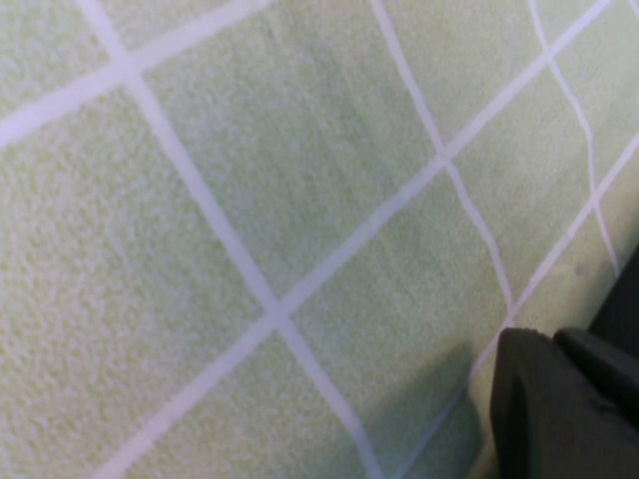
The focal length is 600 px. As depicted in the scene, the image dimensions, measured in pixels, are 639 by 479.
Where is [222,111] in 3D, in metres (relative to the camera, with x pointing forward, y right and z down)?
(0.084, -0.013, -0.019)

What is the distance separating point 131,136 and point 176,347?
1.09 inches

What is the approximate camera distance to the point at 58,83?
7.0cm

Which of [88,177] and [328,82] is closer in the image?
[88,177]

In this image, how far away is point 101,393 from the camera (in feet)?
0.24

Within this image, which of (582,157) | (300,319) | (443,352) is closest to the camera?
(300,319)

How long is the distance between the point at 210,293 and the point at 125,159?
0.02 metres

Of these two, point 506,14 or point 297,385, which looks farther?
point 506,14

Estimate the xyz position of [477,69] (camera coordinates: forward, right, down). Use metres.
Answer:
(0.121, 0.032, -0.036)

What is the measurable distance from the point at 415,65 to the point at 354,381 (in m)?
0.06

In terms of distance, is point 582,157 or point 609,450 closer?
point 609,450

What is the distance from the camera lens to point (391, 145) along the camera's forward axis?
0.344 ft

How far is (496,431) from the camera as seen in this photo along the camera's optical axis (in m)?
0.11

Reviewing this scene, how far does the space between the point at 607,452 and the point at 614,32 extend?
12.5cm

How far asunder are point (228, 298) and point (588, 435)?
0.05m

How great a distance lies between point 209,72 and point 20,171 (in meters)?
0.03

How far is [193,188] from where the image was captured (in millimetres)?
81

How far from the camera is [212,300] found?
8.3 centimetres

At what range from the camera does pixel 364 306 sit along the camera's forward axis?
0.328 feet

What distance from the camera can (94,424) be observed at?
0.238ft

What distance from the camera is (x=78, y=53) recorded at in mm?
71

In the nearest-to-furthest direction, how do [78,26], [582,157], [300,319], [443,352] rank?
[78,26]
[300,319]
[443,352]
[582,157]

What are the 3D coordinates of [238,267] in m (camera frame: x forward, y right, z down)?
(0.085, -0.011, 0.003)
